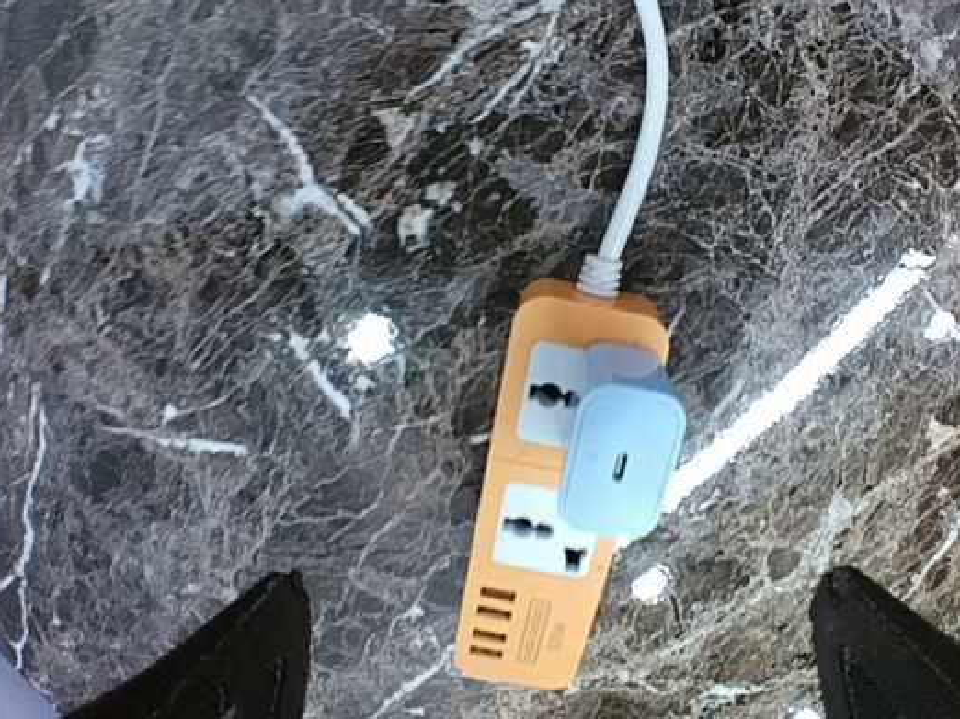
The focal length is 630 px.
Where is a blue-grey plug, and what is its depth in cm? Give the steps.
Location: (631, 420)
Opposite edges: (572, 433), (679, 453)
Size in the image = √((679 − 572)² + (453 − 433)²) = 109 px
Actual size ≈ 2.7 cm
Depth = focal length × actual size ÷ size in the image = 630 × 2.7 ÷ 109 = 15.6 cm
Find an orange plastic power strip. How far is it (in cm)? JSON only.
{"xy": [525, 622], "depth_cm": 21.0}
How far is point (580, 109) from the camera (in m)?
0.21
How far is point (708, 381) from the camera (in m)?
0.22
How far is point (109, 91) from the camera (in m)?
0.21
